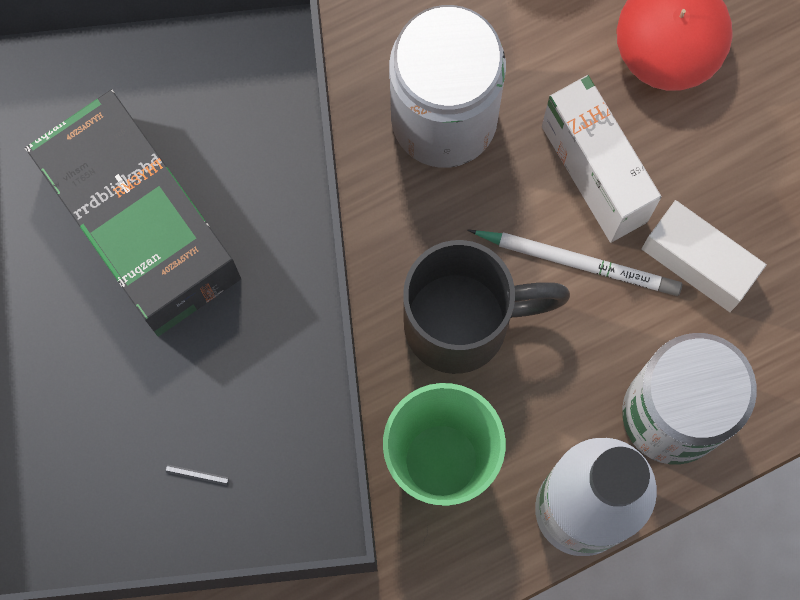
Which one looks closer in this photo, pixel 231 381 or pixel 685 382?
pixel 685 382

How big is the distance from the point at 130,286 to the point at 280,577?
0.200 meters

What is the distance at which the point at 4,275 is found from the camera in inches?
50.35

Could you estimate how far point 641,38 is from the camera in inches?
49.13

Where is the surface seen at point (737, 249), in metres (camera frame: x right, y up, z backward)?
(0.212, 0.032, -1.241)

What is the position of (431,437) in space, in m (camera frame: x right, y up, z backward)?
(0.020, -0.087, -1.258)

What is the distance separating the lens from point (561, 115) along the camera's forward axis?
1223 mm

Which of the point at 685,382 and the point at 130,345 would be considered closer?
the point at 685,382

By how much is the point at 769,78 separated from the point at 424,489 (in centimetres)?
35.4

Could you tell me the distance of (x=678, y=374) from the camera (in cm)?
114.5

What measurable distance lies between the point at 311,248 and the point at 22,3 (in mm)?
240

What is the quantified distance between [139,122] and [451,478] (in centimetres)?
31.0

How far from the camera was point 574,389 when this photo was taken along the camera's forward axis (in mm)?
1267

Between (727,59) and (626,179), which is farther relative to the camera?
(727,59)

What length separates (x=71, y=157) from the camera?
122.5 centimetres

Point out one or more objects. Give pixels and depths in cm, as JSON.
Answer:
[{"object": "block", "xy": [703, 256], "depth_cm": 124.0}, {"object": "jar", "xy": [446, 85], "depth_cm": 116.2}]

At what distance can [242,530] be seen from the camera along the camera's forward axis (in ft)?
4.097

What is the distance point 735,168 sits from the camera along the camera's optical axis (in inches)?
50.89
